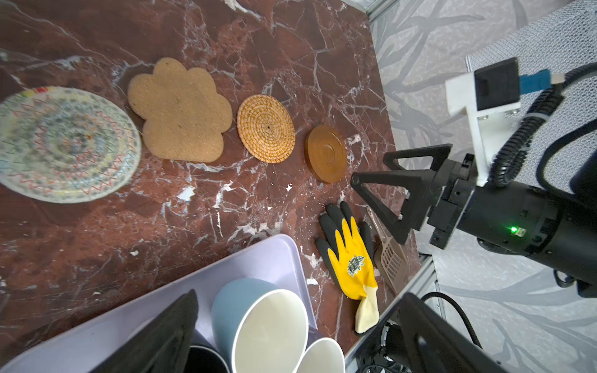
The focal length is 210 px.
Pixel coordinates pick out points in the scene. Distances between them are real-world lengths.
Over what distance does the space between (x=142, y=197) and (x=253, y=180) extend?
0.14 meters

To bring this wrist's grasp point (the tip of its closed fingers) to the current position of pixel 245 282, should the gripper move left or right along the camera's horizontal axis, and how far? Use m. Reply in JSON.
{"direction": "left", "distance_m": 0.061}

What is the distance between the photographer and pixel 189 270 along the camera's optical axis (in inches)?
10.05

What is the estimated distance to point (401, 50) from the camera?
0.62 metres

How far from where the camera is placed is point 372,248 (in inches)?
19.01

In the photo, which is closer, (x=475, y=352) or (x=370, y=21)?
(x=475, y=352)

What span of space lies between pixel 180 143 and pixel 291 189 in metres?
0.18

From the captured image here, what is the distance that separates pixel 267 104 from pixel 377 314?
1.386 feet

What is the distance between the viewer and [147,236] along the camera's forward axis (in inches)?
9.22

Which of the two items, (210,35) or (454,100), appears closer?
(454,100)

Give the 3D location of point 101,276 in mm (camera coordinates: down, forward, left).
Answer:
(85, 208, 194)

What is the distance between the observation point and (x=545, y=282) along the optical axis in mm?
486

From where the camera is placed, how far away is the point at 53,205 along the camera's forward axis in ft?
0.64

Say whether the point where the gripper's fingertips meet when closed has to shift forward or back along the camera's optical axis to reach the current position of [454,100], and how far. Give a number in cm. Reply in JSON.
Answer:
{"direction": "forward", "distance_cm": 8.6}

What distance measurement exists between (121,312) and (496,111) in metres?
0.38

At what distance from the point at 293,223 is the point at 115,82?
28.7 cm

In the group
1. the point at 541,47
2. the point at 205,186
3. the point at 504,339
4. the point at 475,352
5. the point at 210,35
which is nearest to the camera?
the point at 475,352

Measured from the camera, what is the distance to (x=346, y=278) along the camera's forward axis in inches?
15.38

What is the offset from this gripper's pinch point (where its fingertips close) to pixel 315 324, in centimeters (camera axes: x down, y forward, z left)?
(16.0, 24.7, -3.1)

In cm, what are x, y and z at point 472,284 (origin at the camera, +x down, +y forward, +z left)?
(26.3, 59.7, -49.8)

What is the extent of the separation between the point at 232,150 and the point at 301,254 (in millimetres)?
195

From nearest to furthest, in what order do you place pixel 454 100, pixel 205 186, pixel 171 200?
pixel 454 100 < pixel 171 200 < pixel 205 186

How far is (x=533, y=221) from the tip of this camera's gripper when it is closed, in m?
0.20

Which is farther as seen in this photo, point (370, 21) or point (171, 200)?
point (370, 21)

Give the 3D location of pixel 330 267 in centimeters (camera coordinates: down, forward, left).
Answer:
(13.7, 37.7, -6.0)

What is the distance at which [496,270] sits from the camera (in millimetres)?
549

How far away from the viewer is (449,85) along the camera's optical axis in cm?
18.1
